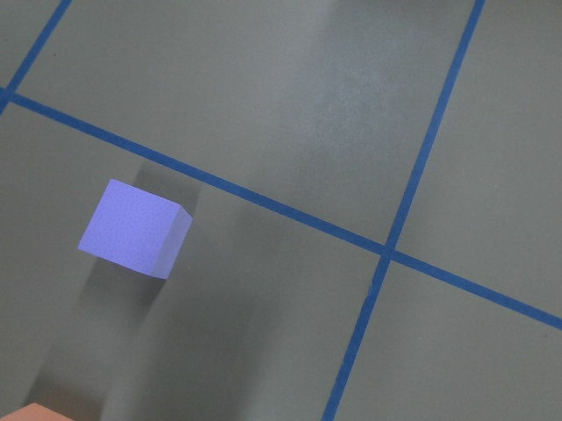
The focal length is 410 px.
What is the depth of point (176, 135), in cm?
39.8
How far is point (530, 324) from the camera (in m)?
0.377
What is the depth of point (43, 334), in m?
0.355
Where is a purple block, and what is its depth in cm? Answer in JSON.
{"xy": [137, 228], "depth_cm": 31.9}
